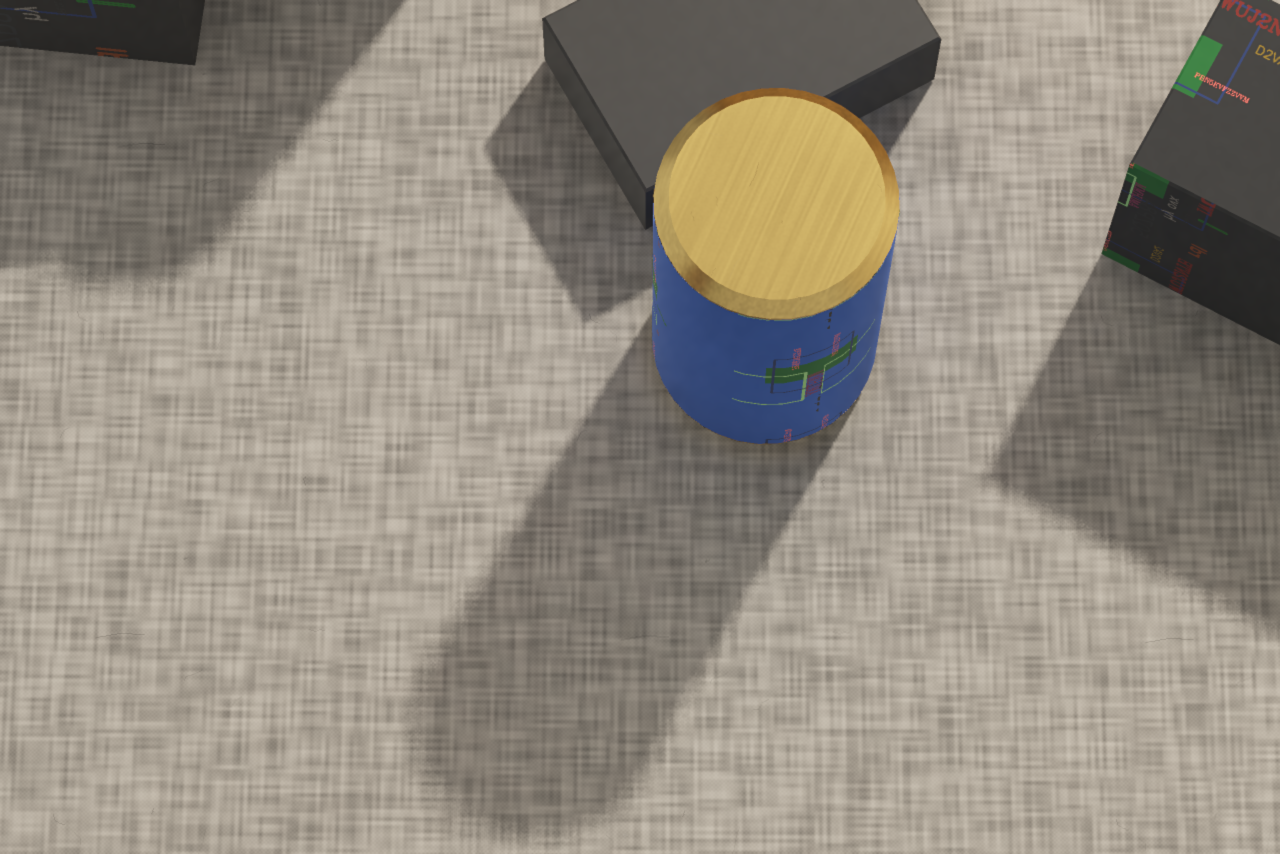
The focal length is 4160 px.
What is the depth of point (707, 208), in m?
1.111
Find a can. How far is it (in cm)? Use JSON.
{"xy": [771, 263], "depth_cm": 110.6}
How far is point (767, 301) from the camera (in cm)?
110.3
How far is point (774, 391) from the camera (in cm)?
116.6
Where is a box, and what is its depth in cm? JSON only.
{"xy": [720, 54], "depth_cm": 122.0}
